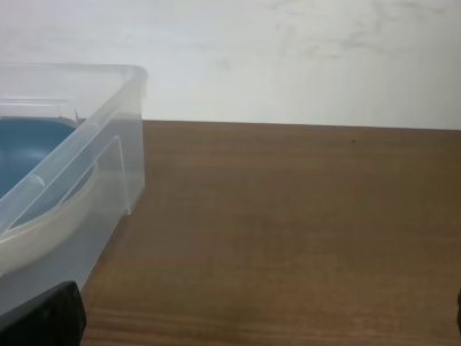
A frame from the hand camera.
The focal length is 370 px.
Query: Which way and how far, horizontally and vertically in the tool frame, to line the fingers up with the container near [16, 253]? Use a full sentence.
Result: The sideways and vertical offset from the gripper's axis to the container near [16, 253] is 145 mm left and 67 mm down.
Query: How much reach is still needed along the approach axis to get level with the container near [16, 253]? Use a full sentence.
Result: To be level with the container near [16, 253], the gripper must still advance 104 mm.
